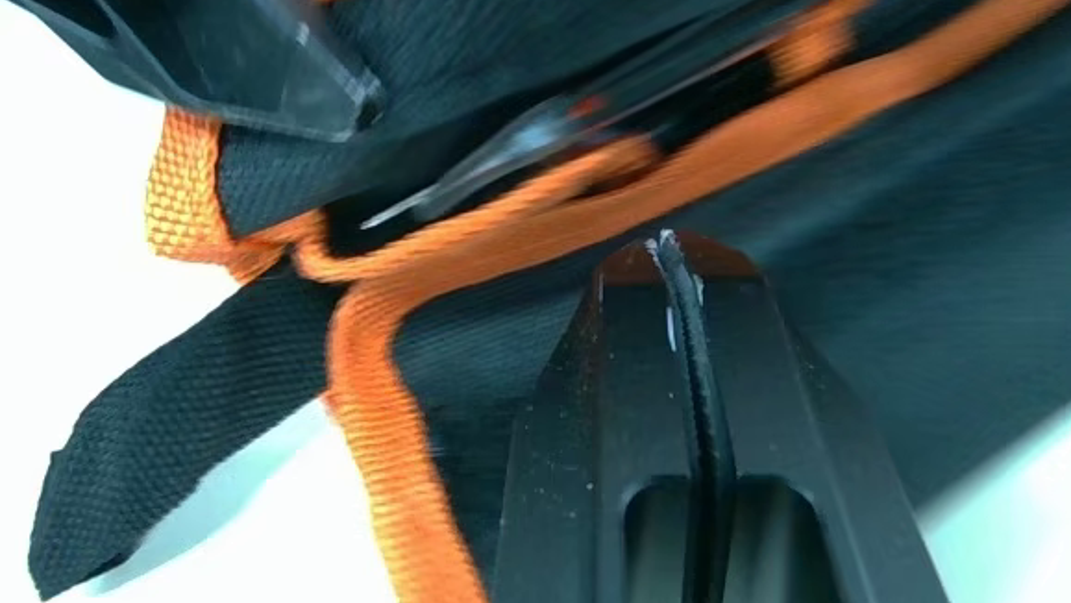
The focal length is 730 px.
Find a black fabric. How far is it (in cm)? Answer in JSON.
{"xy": [211, 389], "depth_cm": 10.1}
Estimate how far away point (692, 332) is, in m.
0.070
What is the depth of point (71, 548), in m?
0.097
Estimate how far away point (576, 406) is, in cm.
6.6
